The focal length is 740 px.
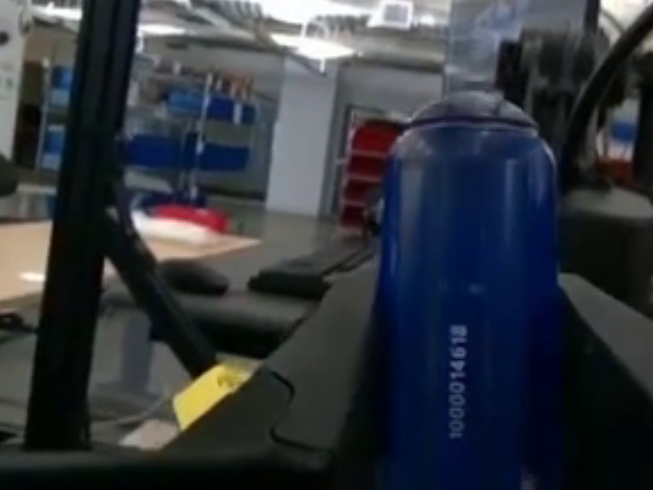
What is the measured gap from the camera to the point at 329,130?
4.841 meters

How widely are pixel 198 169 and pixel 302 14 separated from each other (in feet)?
3.948

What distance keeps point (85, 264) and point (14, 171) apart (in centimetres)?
316.4

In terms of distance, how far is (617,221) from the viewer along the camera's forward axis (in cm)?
21.5

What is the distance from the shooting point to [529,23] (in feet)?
3.162

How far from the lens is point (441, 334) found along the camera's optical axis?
0.087 metres

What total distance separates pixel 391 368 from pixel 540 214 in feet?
0.087

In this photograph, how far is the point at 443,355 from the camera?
0.087 metres

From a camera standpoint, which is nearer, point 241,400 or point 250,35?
point 241,400

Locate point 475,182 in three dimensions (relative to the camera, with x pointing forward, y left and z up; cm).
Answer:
(8.7, -1.8, 0.8)

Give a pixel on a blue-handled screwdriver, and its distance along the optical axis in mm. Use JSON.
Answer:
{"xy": [463, 318], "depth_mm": 87}

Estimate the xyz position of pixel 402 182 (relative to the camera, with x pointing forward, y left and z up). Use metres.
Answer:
(0.091, -0.010, 0.008)

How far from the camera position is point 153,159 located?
15.523ft

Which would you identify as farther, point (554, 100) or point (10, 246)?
point (10, 246)

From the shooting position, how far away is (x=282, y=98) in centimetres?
488.8

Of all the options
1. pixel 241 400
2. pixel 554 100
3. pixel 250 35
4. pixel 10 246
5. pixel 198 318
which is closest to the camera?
pixel 241 400

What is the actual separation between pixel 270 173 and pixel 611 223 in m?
4.769

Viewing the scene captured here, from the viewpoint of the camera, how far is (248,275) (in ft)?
3.699
